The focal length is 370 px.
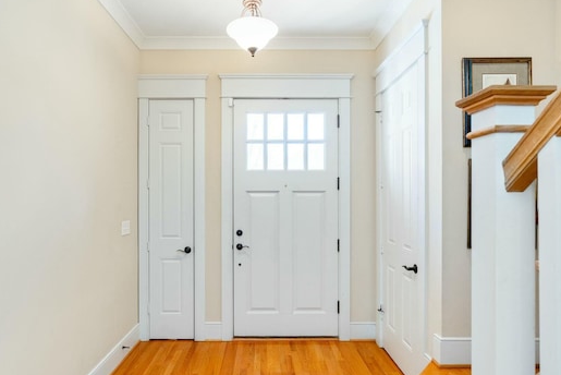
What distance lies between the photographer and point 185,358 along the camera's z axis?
3.08 meters

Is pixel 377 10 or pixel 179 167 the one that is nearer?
pixel 377 10

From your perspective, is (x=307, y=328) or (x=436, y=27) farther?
(x=307, y=328)

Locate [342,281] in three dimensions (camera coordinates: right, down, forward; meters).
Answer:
(0.58, 0.88, 3.44)

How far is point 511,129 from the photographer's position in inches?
35.5

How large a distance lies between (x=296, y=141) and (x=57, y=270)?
2.17 meters

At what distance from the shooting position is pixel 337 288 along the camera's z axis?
3.45 m

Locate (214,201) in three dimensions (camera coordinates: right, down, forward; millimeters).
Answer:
(-617, 126, 3451)

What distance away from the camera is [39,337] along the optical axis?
1.93 m

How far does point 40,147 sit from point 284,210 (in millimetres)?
2030

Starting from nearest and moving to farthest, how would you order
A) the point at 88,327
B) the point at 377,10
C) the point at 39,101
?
the point at 39,101 < the point at 88,327 < the point at 377,10

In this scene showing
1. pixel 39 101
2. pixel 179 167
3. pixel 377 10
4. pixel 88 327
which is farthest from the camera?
pixel 179 167

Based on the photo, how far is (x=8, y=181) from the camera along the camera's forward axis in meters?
1.70

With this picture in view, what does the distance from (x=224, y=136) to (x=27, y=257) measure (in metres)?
1.93

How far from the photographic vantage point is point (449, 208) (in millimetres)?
2109

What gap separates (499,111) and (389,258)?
2.34m

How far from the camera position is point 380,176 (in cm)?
330

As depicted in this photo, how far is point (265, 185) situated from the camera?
346cm

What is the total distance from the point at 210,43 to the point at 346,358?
3034 mm

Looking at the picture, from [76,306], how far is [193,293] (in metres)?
1.24

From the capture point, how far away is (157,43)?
3450mm

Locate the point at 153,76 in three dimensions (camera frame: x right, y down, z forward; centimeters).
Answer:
(-118, -103, 343)

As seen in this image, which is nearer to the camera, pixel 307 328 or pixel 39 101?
pixel 39 101
